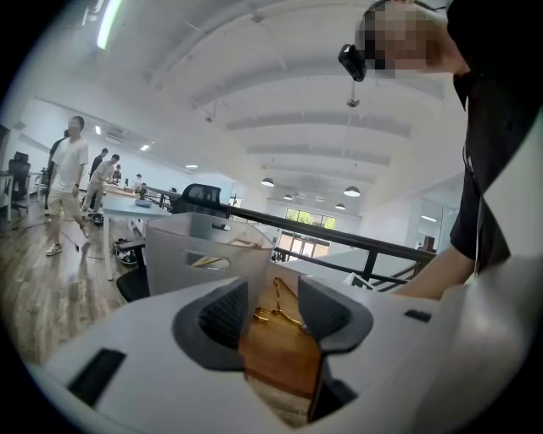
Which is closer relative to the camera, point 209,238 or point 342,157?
point 209,238

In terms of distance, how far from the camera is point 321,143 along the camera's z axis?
371.6 cm

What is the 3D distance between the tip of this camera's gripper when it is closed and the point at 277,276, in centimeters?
55.9

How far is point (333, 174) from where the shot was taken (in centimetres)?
482.6

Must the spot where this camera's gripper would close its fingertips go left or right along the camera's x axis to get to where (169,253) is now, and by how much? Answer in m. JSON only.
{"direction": "left", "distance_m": 0.170}

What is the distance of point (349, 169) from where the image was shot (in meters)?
4.411

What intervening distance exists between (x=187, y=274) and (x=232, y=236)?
1.180 feet

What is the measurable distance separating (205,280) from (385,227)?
16.384ft

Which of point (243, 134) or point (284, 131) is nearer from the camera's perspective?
point (284, 131)

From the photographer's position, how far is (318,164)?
483.8cm

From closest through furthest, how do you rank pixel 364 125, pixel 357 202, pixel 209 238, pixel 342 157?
pixel 209 238
pixel 364 125
pixel 342 157
pixel 357 202

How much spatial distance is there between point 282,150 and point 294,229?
4491 millimetres

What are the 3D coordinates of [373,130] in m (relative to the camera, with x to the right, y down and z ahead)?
(2.543, -2.088, 2.313)

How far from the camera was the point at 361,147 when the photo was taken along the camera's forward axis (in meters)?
3.176

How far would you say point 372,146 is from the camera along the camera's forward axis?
9.451 ft

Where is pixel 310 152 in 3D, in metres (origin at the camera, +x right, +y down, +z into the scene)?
(1.422, -2.238, 4.161)

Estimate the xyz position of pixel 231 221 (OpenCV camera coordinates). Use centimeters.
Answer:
(-17.2, 2.8, 54.4)

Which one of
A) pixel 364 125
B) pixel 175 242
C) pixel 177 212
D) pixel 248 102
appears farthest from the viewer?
pixel 248 102

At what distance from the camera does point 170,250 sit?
0.554 ft

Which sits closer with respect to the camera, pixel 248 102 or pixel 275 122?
pixel 248 102

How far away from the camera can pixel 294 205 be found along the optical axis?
6.626 m

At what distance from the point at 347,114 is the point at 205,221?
3.596 metres

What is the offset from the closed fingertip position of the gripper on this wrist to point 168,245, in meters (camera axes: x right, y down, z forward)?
(-0.168, -0.006, 0.057)

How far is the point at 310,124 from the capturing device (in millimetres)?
2879

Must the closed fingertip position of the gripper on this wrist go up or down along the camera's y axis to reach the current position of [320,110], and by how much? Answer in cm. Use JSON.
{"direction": "up", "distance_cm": 256.4}

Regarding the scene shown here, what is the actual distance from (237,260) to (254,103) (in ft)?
12.680

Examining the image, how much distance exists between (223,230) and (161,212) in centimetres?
140.5
